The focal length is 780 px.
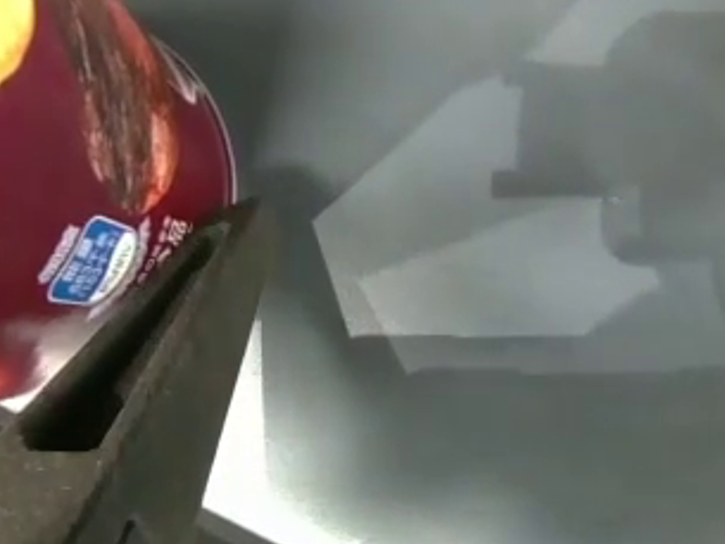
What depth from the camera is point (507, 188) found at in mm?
143

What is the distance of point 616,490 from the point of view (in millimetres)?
141

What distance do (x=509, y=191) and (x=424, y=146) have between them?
1.8cm

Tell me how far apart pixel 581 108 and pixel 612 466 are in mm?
67

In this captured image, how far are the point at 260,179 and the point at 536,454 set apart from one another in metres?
0.072

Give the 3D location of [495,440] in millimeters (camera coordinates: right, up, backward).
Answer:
(25, -31, -144)

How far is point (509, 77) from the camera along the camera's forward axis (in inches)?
5.66

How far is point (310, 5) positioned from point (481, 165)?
44 mm

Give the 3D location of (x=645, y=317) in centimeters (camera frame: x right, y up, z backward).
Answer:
(5.2, -0.8, -13.9)

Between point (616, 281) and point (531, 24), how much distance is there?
5.1 cm

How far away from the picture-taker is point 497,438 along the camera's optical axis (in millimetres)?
144

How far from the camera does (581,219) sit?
0.141m

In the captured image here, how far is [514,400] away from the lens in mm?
144

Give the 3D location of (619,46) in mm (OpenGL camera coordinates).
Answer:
(49, 43, -143)

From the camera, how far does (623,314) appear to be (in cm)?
13.9

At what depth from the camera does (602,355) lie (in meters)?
0.141

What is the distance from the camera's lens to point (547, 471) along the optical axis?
14.3 cm

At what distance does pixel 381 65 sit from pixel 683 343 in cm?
7.6
